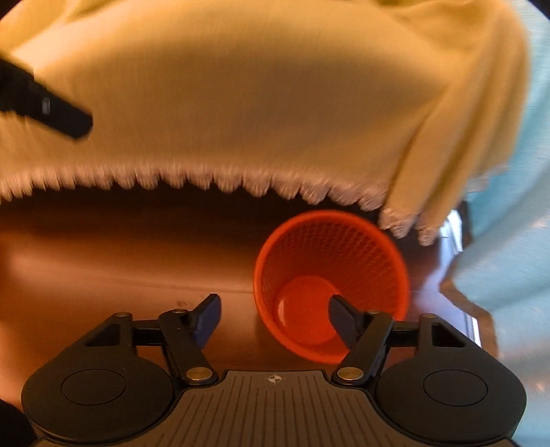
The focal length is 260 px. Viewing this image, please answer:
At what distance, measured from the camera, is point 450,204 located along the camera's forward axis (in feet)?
0.998

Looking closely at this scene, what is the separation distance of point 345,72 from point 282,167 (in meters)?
0.152

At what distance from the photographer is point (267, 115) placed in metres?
0.273

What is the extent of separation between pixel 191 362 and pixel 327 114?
279mm

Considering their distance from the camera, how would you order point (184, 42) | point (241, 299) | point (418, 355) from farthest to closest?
point (241, 299)
point (184, 42)
point (418, 355)

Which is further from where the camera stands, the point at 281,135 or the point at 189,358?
the point at 281,135

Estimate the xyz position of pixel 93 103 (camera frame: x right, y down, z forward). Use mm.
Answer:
(-252, -176, 240)

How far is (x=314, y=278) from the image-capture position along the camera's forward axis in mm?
407

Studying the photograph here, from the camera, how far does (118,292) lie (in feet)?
1.238

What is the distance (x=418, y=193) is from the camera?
1.016 ft

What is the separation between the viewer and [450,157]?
0.871 ft

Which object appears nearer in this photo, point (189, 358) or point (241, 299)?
point (189, 358)

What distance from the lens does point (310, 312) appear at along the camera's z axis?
395mm

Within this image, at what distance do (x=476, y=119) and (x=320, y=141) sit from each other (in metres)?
0.207

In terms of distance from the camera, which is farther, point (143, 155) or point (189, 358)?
point (143, 155)

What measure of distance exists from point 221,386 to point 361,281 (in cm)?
34.1

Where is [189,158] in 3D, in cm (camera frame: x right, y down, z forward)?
(-12.6, -10.4, 32.6)

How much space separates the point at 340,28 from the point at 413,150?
176mm

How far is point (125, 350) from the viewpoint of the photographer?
0.062 meters

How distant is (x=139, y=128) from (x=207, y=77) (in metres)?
0.123

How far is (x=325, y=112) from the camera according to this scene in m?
0.265

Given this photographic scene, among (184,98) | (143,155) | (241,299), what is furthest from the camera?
(241,299)

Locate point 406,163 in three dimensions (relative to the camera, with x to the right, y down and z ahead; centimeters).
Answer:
(16.6, -9.3, 29.9)
